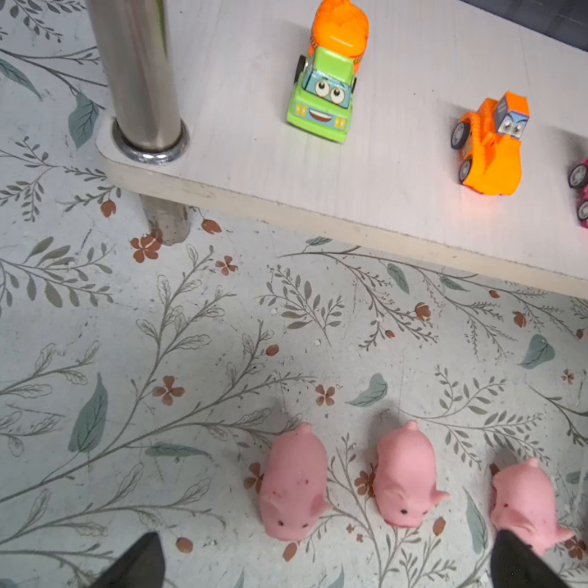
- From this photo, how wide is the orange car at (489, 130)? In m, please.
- Something like 0.036 metres.
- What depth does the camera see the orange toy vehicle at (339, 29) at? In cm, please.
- It's roughly 16.7 centimetres from the lens.
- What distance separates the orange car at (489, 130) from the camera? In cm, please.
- The depth is 19.5 centimetres.
